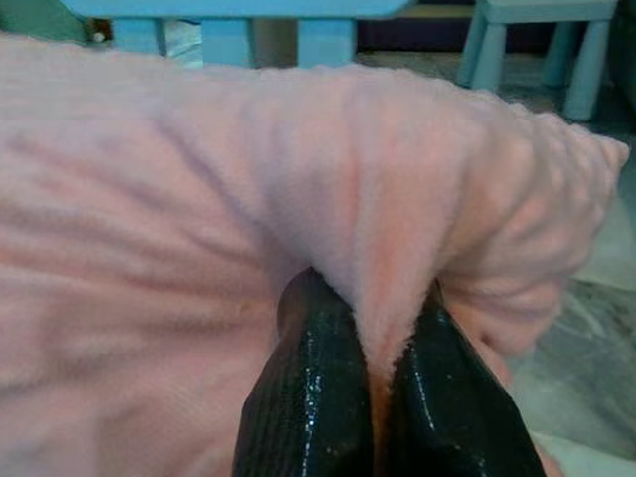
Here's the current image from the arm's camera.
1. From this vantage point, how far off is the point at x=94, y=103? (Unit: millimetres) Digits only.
138
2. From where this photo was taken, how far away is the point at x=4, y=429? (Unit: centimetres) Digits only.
9.4
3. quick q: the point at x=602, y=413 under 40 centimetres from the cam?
No
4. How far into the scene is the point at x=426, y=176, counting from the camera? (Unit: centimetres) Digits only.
8.0
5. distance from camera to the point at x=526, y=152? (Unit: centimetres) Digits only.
10.5
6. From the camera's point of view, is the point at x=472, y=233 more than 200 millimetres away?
No
